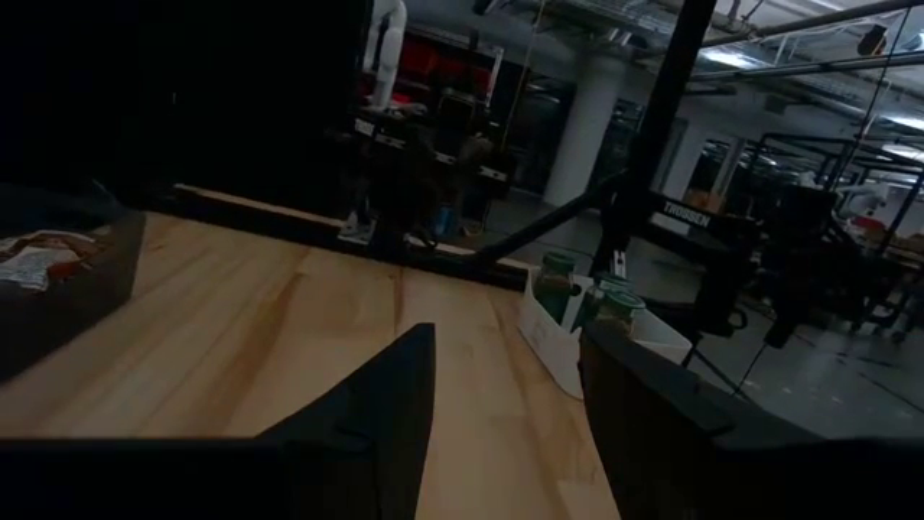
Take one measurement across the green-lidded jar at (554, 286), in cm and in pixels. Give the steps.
Actual span: about 4.7 cm
Edges: (535, 279), (571, 292)
Span in the image = sqrt((571 - 535)^2 + (292 - 279)^2) = 38 px
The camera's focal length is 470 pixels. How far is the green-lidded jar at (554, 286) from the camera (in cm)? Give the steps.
Depth = focal length * actual span / span in the image = 470 * 4.7 / 38 = 58.1 cm
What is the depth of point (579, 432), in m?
0.421
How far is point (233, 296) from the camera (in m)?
0.478
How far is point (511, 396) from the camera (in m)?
0.448
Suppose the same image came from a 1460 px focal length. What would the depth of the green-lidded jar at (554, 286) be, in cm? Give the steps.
Depth = focal length * actual span / span in the image = 1460 * 4.7 / 38 = 180.6 cm
